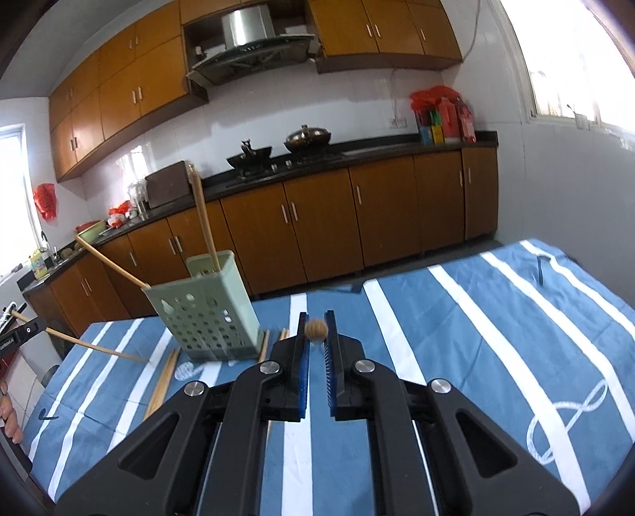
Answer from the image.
Euclidean the table located at <496, 330>–the holder located at <206, 314>: 0.387 metres
dist the surface at <494, 95> to the surface at <149, 207>: 2.886 metres
farther target (the surface at <494, 95>, the table located at <496, 330>): The surface at <494, 95>
